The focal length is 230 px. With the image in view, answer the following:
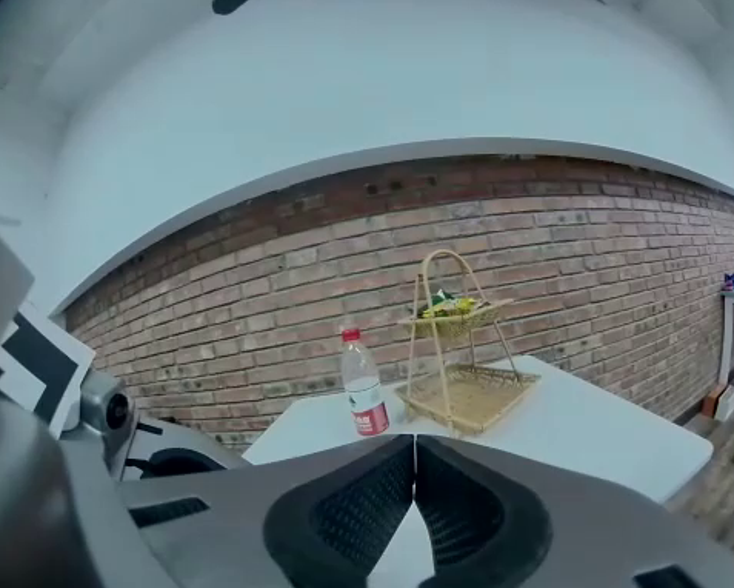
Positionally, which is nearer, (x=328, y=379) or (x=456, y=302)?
(x=456, y=302)

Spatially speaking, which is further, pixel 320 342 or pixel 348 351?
pixel 320 342

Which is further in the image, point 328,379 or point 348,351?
point 328,379

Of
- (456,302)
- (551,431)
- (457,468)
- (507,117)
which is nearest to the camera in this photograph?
(457,468)

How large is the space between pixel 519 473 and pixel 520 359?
71.0cm

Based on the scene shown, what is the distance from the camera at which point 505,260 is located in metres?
0.665

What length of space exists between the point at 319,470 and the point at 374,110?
80.6 centimetres

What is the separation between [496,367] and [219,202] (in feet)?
3.376

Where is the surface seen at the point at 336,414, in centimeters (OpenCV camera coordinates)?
(-9.0, 31.3, 56.9)

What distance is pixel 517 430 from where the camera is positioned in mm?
303

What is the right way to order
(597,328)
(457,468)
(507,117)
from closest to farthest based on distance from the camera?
(457,468), (507,117), (597,328)

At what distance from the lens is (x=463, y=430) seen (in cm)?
32.1

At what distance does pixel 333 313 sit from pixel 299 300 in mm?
120

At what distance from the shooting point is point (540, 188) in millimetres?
648

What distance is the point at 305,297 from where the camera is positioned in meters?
0.761

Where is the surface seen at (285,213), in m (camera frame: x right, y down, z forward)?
(-0.277, -0.272, 0.781)

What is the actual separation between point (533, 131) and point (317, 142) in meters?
0.638

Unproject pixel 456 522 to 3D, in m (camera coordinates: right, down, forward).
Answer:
(0.029, 0.085, 0.058)

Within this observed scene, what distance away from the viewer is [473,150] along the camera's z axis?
62.3cm

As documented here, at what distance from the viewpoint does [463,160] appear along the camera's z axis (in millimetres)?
693

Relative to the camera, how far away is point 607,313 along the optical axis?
59.0 centimetres

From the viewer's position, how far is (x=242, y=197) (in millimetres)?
733

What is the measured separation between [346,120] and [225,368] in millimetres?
909
